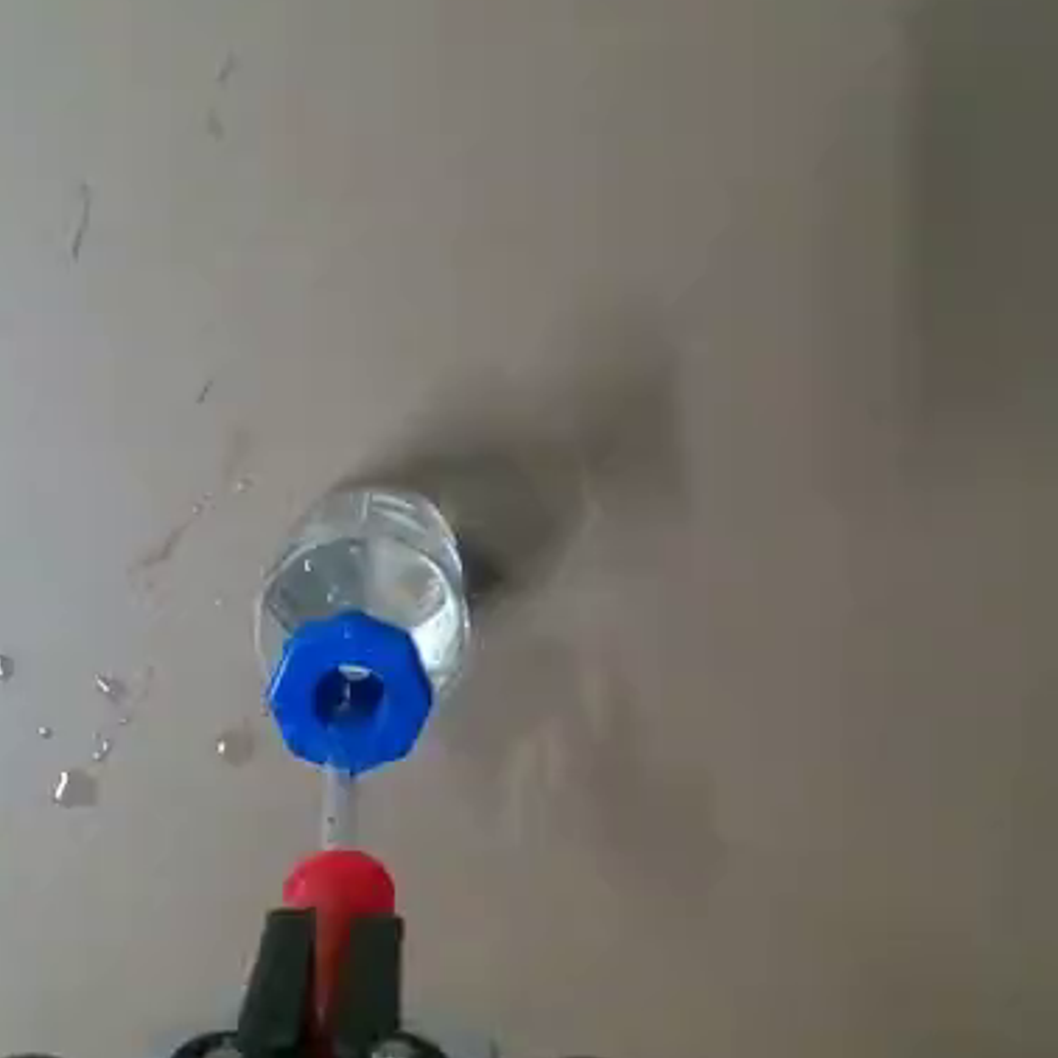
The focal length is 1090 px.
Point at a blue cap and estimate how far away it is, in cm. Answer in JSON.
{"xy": [348, 695], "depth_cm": 24.0}
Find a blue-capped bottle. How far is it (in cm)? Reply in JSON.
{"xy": [368, 603], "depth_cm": 25.2}
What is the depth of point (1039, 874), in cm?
36.6
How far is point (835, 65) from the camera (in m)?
0.30
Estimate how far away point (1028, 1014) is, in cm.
38.1
